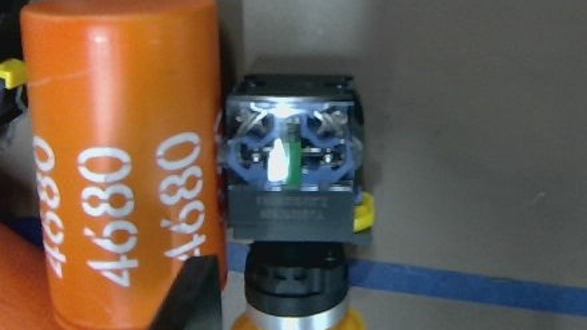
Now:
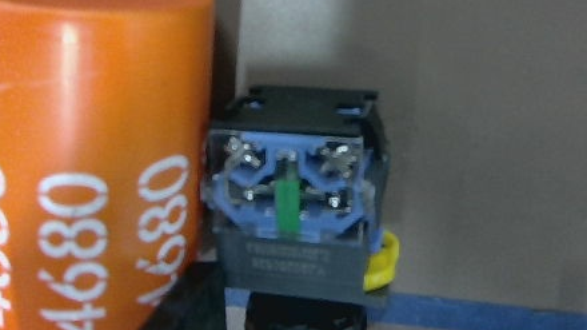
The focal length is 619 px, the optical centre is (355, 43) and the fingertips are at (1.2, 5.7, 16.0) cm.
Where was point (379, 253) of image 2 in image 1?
[361, 204]
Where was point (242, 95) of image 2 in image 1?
[245, 80]
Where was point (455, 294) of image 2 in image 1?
[423, 263]
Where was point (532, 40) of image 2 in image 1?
[486, 42]
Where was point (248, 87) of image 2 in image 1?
[248, 76]
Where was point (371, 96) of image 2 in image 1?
[351, 78]
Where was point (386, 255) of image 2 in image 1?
[366, 207]
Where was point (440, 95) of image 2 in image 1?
[409, 87]
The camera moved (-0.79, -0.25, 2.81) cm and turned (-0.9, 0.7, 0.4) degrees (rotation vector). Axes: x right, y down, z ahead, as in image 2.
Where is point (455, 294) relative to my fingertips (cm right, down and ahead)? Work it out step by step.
In image 1: (423, 263)
Lens distortion: small
Corrected for the turn = (423, 263) rotated by (0.9, -0.7, -0.4) degrees = (416, 251)
Shift in y = 251 - 294 = -43 px
Pixels from centre = 251 - 43 = 208 px
Depth = (focal length * move down - pixels from centre * move ahead) / shift = (619 * (-0.25) - 208 * 2.81) / (-43) = (-154.75 - 584.48) / (-43) = -739.23 / (-43) = 17.2 cm
Right of the camera = (x - centre x) * depth / focal length = (455 - 355) * 17.2 / 619 = 2.8 cm
Down from the camera = (y - centre y) * depth / focal length = (294 - 43) * 17.2 / 619 = 7.0 cm
Offset = (right, down, depth) - fingertips = (2.8, 7.0, 17.2) - (1.2, 5.7, 16.0) = (1.6, 1.3, 1.2) cm
Between the fingers? maybe
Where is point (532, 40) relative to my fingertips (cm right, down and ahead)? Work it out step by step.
In image 1: (486, 42)
Lens distortion: small
Corrected for the turn = (486, 42) rotated by (0.9, -0.7, -0.4) degrees = (478, 31)
Shift in x = 478 - 532 = -54 px
Pixels from centre = 478 - 355 = 123 px
Depth = (focal length * move right - pixels from centre * move ahead) / shift = (619 * (-0.79) - 123 * 2.81) / (-54) = (-489.01 - 345.63) / (-54) = -834.64 / (-54) = 15.5 cm
Right of the camera = (x - centre x) * depth / focal length = (532 - 355) * 15.5 / 619 = 4.4 cm
Down from the camera = (y - centre y) * depth / focal length = (40 - 43) * 15.5 / 619 = -0.1 cm
Offset = (right, down, depth) - fingertips = (4.4, -0.1, 15.5) - (1.2, 5.7, 16.0) = (3.2, -5.8, -0.5) cm
Between the fingers? no
